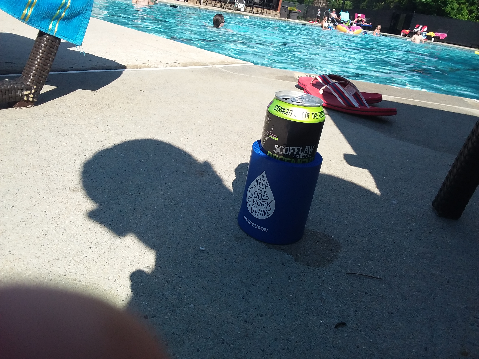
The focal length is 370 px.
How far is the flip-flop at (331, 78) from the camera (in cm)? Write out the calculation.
Opposite edges: (298, 79), (382, 96)
Real span ≈ 29.2 cm
Span in pixels = √((382 − 298)² + (96 − 79)²) = 86 px
Depth = focal length × real span / span in pixels = 370 × 29.2 / 86 = 125.6 cm
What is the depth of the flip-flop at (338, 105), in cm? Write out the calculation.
Opposite edges: (305, 87), (396, 110)
Real span ≈ 27.9 cm
Span in pixels = √((396 − 305)² + (110 − 87)²) = 94 px
Depth = focal length × real span / span in pixels = 370 × 27.9 / 94 = 109.8 cm
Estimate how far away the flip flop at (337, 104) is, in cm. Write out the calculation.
Opposite edges: (305, 87), (396, 112)
Real span ≈ 28.2 cm
Span in pixels = √((396 − 305)² + (112 − 87)²) = 94 px
Depth = focal length × real span / span in pixels = 370 × 28.2 / 94 = 111.0 cm
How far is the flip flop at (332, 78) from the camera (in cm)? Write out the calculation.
Opposite edges: (297, 79), (382, 96)
Real span ≈ 29.2 cm
Span in pixels = √((382 − 297)² + (96 − 79)²) = 87 px
Depth = focal length × real span / span in pixels = 370 × 29.2 / 87 = 124.2 cm
